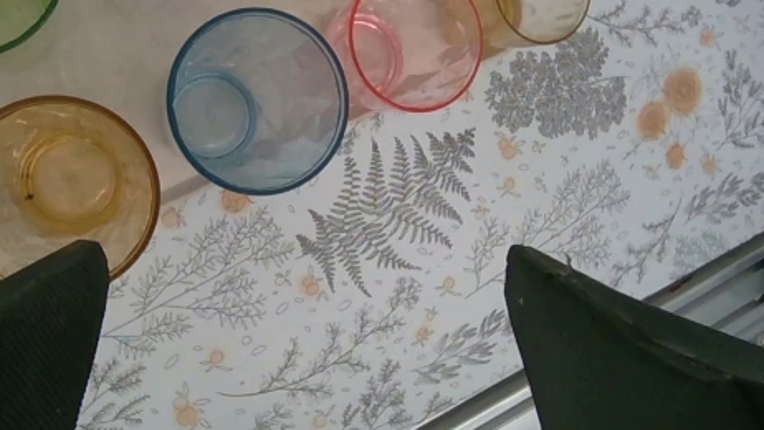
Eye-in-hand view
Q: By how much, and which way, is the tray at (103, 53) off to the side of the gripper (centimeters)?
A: 12.5 centimeters left
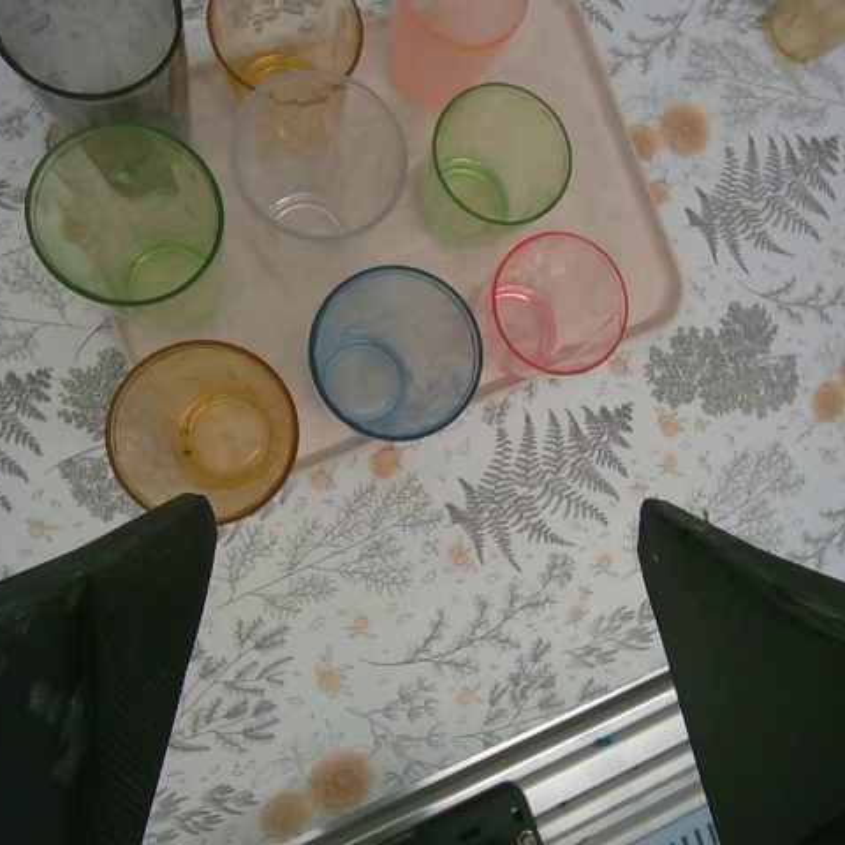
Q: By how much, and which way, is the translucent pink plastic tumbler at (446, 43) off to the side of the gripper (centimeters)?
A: 1.1 centimeters right
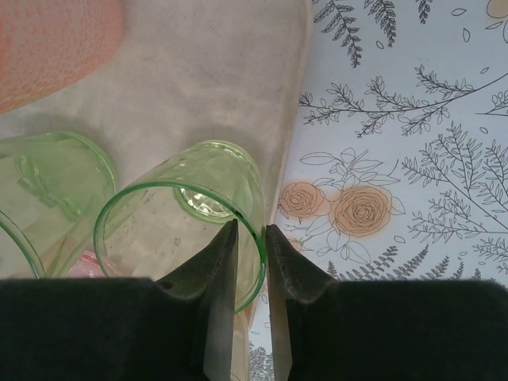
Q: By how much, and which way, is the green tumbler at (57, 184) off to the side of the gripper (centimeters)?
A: 9.2 centimeters left
